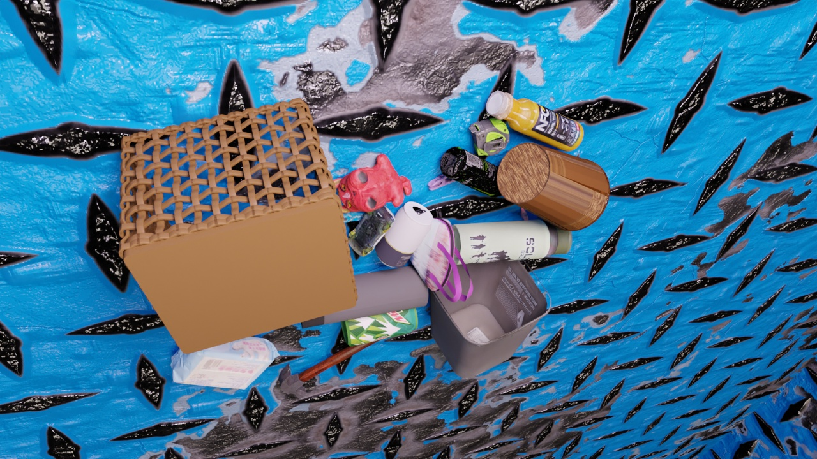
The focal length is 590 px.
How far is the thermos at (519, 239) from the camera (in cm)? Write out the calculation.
Opposite edges: (456, 244), (571, 237)
Physical size across the line of sight ≈ 22.1 cm
Size in pixels = √((571 - 456)² + (244 - 237)²) = 115 px
Depth = focal length × physical size / size in pixels = 590 × 22.1 / 115 = 113.4 cm
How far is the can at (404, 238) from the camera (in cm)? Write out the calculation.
Opposite edges: (423, 205), (384, 264)
Physical size across the line of sight ≈ 12.4 cm
Size in pixels = √((423 - 384)² + (264 - 205)²) = 71 px
Depth = focal length × physical size / size in pixels = 590 × 12.4 / 71 = 103.0 cm
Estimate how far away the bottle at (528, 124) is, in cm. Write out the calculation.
Opposite edges: (488, 99), (582, 141)
Physical size across the line of sight ≈ 16.5 cm
Size in pixels = √((582 - 488)² + (141 - 99)²) = 103 px
Depth = focal length × physical size / size in pixels = 590 × 16.5 / 103 = 94.5 cm
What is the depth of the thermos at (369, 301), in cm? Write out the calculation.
Opposite edges: (302, 322), (428, 298)
Physical size across the line of sight ≈ 24.4 cm
Size in pixels = √((428 - 302)² + (322 - 298)²) = 128 px
Depth = focal length × physical size / size in pixels = 590 × 24.4 / 128 = 112.5 cm
